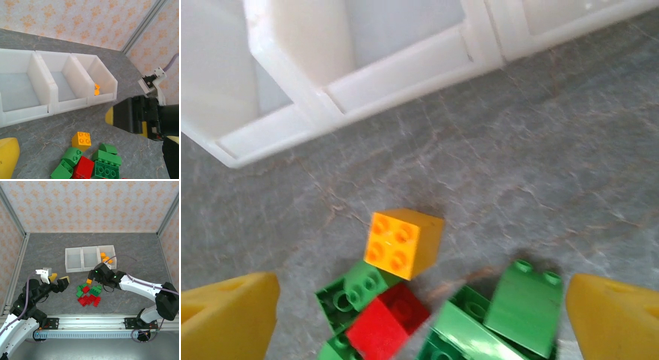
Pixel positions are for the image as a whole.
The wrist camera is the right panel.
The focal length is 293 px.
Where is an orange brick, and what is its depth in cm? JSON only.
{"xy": [403, 241], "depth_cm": 16.6}
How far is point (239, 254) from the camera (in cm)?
29.3
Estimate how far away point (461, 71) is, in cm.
16.1
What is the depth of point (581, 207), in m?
0.161
